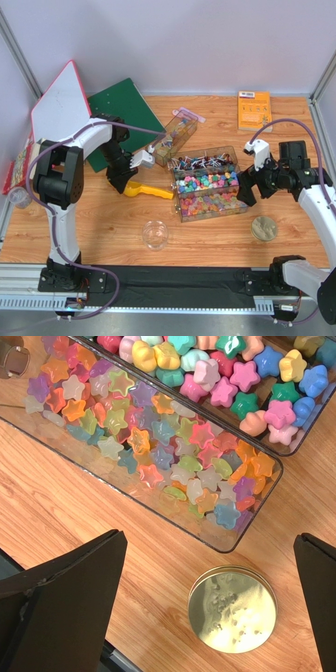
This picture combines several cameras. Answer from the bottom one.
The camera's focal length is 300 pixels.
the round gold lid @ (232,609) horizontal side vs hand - right
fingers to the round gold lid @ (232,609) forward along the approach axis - 19 mm
